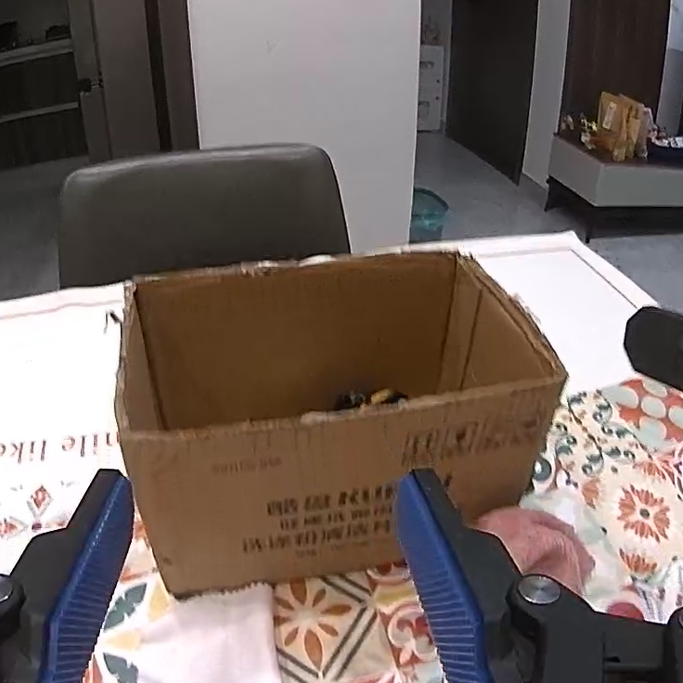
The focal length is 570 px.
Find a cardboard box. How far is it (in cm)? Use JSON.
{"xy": [252, 484], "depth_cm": 27.6}
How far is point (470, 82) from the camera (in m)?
3.081
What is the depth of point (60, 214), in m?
0.701
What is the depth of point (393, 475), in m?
0.286
